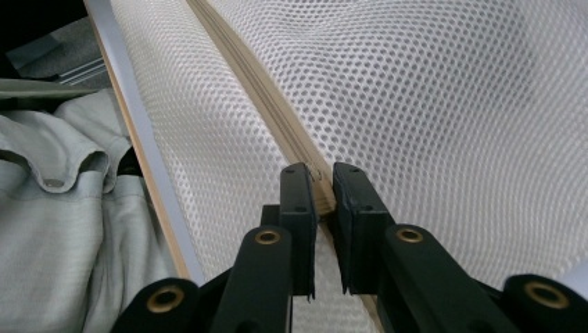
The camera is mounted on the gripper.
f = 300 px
Query: distance from camera to the spot at (113,35) in centimeters? No need to be exact.
Result: ~33 centimetres
Query: How far does the camera sit from the spot at (133,264) in centimeters? No need to be exact.
Result: ~27 centimetres
Query: What's the camera depth reading for the spot at (140,282) in centimeters? No need to be exact.
Result: ~27 centimetres
Query: For this image, determine the depth of the spot at (402,250). [centimeters] No need to be exact.
Result: ~6 centimetres
Query: Camera-to-spot at (384,122) range in centimeters? No need to be exact.
Result: ~16 centimetres
